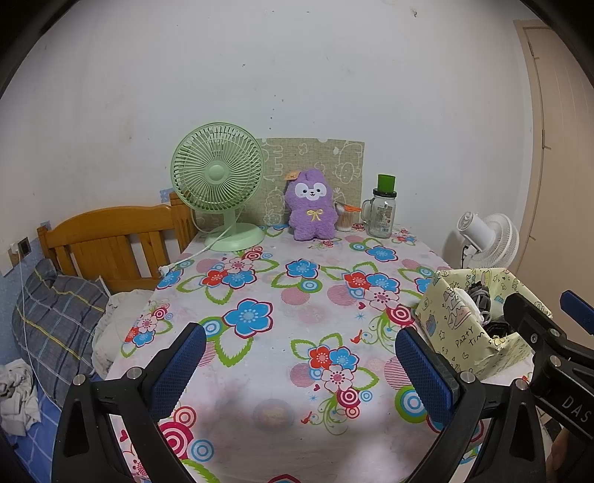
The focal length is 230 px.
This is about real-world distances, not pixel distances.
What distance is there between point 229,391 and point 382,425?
0.187m

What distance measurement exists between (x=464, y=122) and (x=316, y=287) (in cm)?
88.9

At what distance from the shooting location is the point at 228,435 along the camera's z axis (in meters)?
0.186

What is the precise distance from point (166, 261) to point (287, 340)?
63.3 centimetres

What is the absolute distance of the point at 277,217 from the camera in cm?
74.7

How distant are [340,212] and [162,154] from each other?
609 millimetres

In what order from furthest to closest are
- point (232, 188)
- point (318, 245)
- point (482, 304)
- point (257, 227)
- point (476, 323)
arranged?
point (257, 227)
point (318, 245)
point (232, 188)
point (482, 304)
point (476, 323)

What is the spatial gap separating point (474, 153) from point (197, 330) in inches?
42.65

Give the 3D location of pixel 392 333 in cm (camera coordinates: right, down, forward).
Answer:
(14.7, 11.6, 32.8)

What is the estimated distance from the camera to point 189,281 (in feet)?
1.475

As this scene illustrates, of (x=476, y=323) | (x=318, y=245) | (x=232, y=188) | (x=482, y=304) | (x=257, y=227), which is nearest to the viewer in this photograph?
(x=476, y=323)

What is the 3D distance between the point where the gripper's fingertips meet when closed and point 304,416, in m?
0.165

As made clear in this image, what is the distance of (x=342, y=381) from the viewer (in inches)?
10.09

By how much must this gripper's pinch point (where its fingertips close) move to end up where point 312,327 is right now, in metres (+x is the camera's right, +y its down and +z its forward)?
(0.020, 0.071, 0.215)

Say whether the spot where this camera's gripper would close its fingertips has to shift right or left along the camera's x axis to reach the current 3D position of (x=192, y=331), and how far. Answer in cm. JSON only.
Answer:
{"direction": "left", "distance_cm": 4.9}

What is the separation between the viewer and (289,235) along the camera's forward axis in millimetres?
673

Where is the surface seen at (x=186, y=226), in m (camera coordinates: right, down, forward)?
(-0.366, -0.109, 0.671)

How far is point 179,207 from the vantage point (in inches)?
25.16

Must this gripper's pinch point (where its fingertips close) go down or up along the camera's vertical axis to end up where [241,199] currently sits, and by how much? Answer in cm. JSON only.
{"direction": "up", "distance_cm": 17.7}

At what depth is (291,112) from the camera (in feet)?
1.942

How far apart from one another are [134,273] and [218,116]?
66.4cm

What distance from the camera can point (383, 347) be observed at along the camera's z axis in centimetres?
30.3

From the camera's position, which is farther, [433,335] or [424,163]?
[424,163]

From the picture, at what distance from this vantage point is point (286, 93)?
559 mm

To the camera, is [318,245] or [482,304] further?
[318,245]

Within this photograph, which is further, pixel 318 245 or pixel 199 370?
pixel 318 245

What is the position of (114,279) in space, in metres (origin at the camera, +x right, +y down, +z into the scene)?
(-0.775, 0.081, 0.725)
